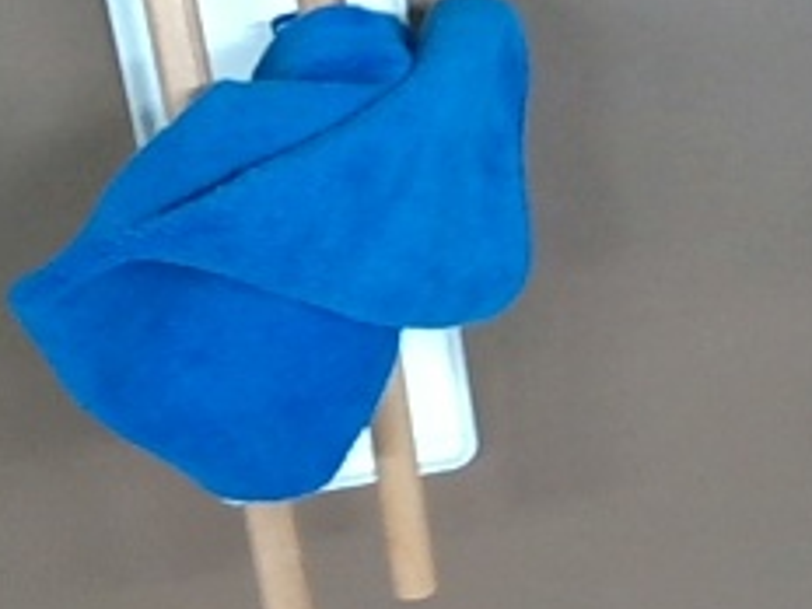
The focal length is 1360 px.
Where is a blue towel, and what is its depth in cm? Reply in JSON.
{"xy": [327, 204], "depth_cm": 34.1}
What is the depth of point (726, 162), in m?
0.514
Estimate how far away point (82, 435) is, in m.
0.541
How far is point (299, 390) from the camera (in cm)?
38.8
